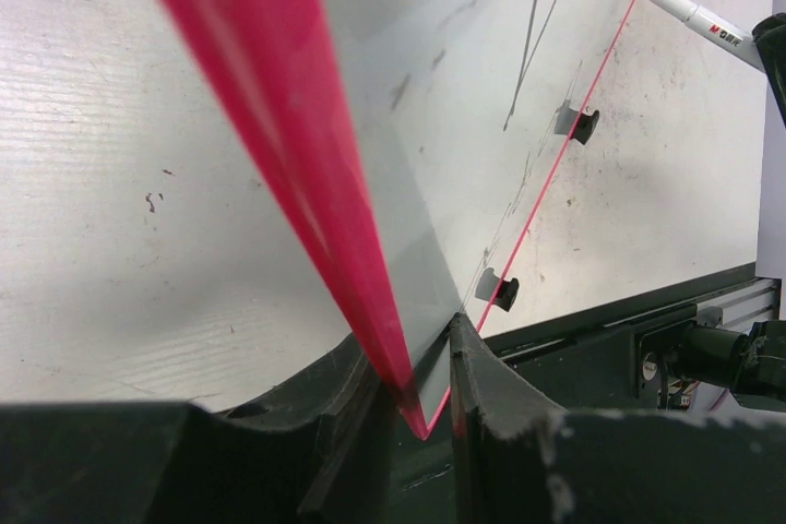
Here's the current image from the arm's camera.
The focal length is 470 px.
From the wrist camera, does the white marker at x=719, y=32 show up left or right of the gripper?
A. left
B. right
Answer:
B
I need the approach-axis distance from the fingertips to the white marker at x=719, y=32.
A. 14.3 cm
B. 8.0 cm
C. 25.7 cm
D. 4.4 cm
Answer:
A
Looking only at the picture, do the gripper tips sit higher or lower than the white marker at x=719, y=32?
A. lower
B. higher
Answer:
A
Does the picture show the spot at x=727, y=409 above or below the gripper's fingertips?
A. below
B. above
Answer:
A
